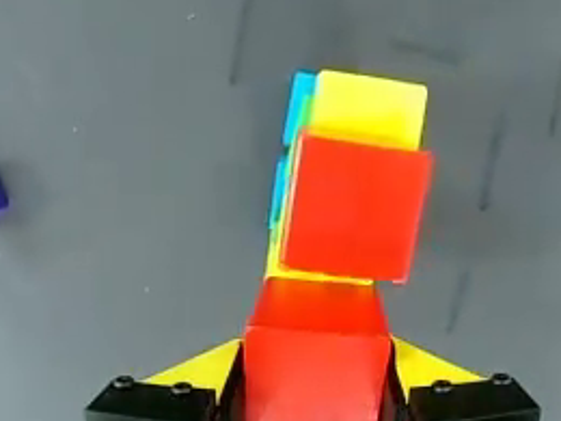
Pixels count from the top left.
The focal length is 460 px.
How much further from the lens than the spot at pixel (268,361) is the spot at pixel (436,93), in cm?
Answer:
~9.5 centimeters
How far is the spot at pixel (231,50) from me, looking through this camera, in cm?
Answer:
~20.0 centimeters
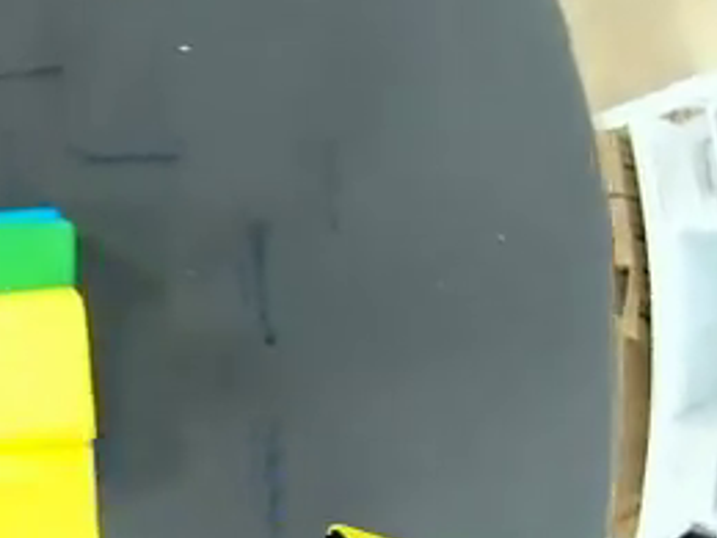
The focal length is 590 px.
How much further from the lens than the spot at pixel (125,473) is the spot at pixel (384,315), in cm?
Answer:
~5.2 centimeters
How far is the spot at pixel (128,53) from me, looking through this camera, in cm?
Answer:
~19.7 centimeters
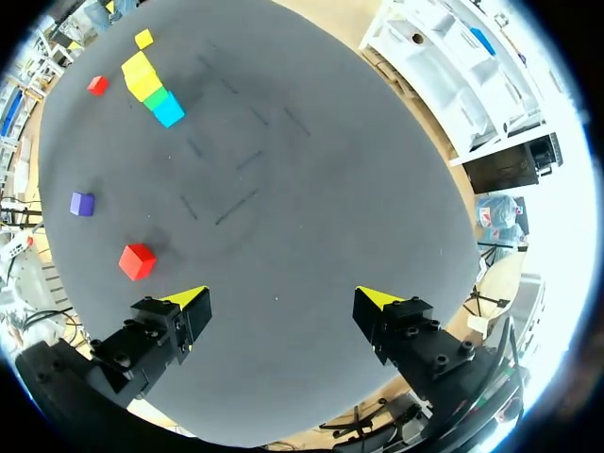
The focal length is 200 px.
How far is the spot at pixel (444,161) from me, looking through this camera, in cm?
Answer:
~23.9 centimeters
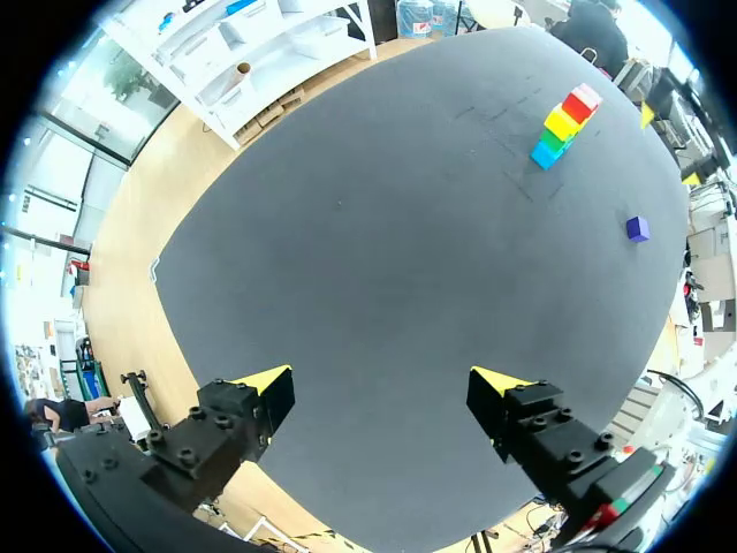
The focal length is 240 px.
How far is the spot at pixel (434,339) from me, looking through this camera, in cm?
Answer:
~23.7 centimeters
